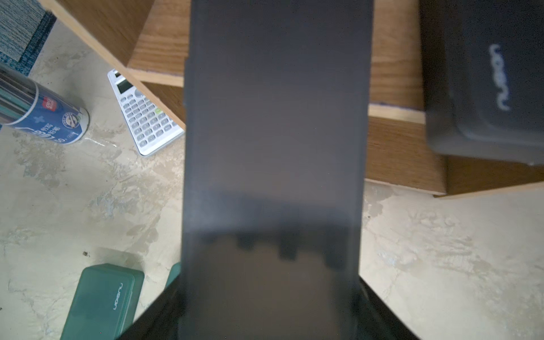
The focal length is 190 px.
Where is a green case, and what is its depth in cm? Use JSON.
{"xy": [104, 302], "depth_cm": 23.4}
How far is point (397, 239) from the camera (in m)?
0.244
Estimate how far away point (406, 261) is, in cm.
23.7
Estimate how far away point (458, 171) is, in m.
0.219
